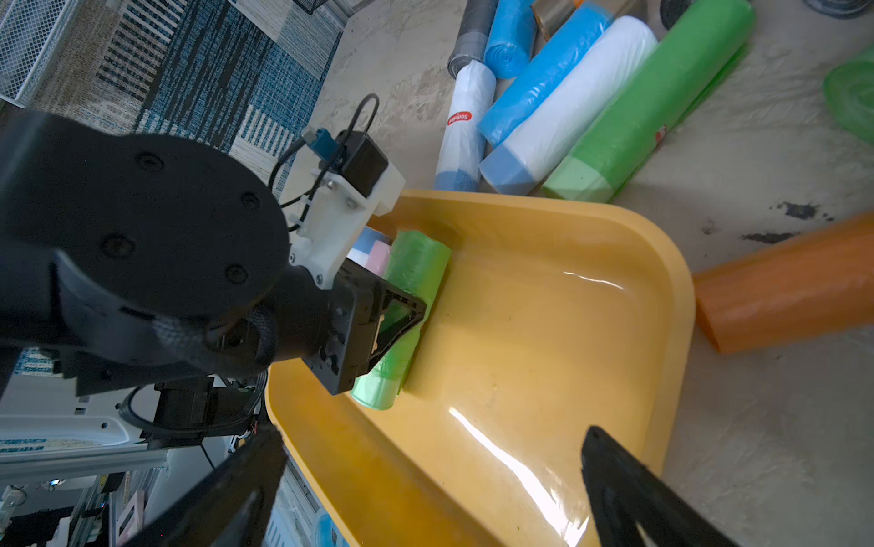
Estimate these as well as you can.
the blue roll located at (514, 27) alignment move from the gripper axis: Right by 0.082m, then up by 0.156m.
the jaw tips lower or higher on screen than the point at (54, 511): Higher.
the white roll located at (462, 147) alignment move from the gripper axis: Right by 0.029m, then up by 0.055m.
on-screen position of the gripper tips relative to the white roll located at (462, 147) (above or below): Below.
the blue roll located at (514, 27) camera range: 0.311m.
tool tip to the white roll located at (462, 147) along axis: 0.263m.
